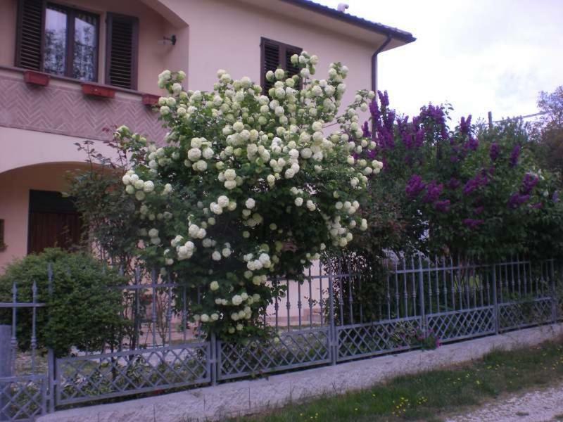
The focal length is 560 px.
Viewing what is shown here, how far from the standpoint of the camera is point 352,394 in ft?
18.9

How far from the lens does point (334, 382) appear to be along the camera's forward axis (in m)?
5.81

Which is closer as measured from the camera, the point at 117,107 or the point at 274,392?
the point at 274,392

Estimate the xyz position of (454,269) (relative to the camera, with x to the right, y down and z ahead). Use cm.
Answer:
(239, 81, 764)

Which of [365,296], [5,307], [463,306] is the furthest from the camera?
[463,306]

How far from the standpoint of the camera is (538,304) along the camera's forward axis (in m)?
8.58

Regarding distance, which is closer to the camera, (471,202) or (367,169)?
(367,169)

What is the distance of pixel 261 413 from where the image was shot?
17.1 feet

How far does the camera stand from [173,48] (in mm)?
10406

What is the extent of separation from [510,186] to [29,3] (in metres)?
7.87

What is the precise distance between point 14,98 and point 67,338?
5352 mm

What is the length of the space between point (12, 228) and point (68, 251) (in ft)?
16.7

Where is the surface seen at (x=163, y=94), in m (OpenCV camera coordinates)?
(-2.15, -2.12, 10.12)

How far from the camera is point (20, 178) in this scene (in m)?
9.52

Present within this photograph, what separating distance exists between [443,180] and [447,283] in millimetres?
1413

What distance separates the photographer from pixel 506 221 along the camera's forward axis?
723 cm

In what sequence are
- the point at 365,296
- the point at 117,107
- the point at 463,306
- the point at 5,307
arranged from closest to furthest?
the point at 5,307 → the point at 365,296 → the point at 463,306 → the point at 117,107

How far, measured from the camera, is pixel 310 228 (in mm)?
5215

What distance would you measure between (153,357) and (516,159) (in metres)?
5.10

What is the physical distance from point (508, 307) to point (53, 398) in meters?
6.35

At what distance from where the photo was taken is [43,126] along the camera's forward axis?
8.53 meters

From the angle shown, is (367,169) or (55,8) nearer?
(367,169)

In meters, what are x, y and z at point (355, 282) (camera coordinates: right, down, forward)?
(0.86, 0.83, 6.48)
